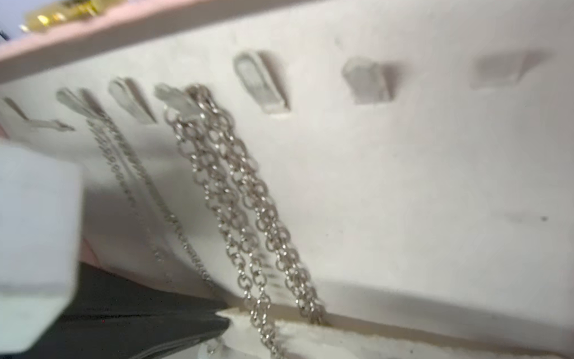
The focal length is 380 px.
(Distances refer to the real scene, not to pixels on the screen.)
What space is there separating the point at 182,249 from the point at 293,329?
0.058 m

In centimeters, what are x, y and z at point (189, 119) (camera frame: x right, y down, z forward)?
(-2.9, -1.7, 11.2)

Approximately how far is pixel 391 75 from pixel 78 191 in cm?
7.2

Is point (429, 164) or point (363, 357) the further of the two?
point (363, 357)

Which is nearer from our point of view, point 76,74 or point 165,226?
point 76,74

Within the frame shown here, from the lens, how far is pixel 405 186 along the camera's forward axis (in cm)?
10.3

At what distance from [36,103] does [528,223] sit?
0.161 m

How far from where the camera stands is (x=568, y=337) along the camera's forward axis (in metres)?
0.115

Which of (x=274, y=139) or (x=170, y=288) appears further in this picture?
(x=170, y=288)

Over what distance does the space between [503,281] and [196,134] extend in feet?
0.326

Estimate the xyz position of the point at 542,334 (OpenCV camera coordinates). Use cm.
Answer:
(7.7, 4.3, 11.8)

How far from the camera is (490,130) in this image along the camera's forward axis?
0.085m

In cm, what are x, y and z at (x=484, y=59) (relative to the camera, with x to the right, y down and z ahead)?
(4.0, -2.3, 7.6)

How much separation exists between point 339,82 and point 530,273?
0.073m

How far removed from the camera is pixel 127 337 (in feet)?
0.489

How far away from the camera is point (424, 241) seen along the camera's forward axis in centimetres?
11.3

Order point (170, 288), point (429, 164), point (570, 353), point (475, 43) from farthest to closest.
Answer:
point (170, 288)
point (570, 353)
point (429, 164)
point (475, 43)

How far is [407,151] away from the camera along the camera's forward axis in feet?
0.317

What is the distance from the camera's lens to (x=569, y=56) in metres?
0.070

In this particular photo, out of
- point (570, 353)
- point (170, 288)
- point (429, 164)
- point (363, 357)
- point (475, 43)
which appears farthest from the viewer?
point (170, 288)

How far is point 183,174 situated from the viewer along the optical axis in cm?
13.2

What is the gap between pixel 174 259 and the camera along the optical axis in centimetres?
17.6

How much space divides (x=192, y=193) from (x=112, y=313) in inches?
2.22
